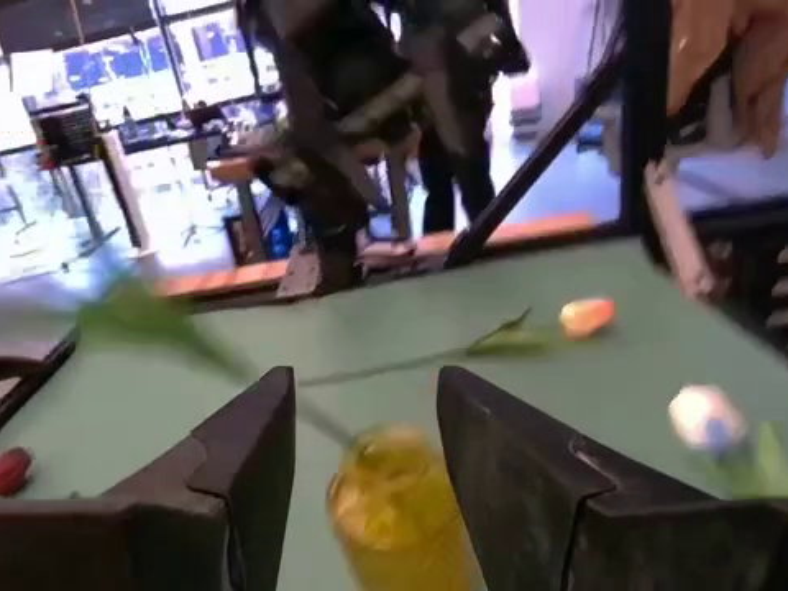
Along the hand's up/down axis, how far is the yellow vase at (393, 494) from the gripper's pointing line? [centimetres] down 12.3 cm
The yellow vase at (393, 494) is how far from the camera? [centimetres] around 26.0 cm
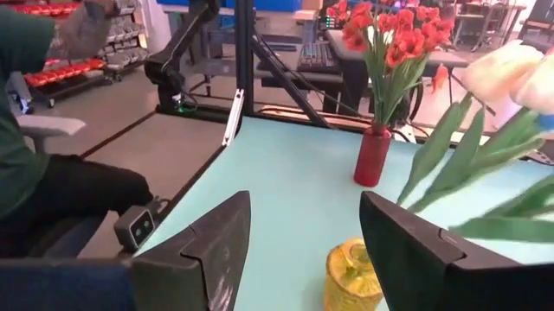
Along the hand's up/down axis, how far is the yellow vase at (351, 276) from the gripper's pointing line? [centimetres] down 17.6 cm
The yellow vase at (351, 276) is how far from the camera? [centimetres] around 30.7 cm
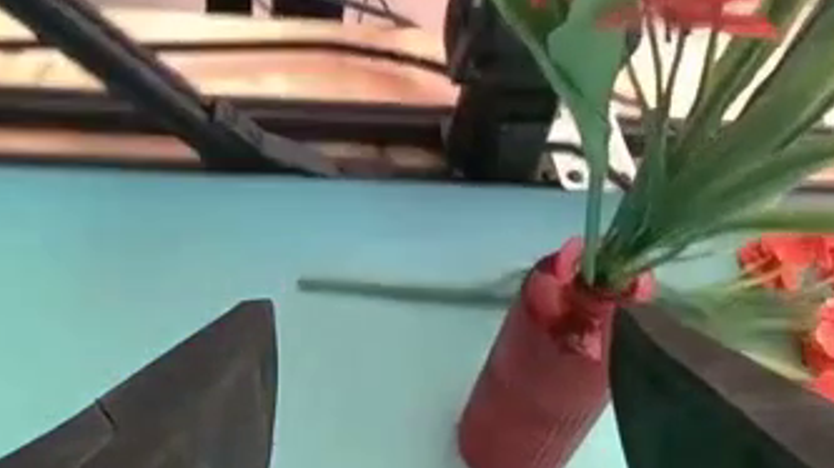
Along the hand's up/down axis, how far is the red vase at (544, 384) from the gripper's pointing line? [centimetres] down 11.8 cm
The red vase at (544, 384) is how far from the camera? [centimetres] around 30.9 cm
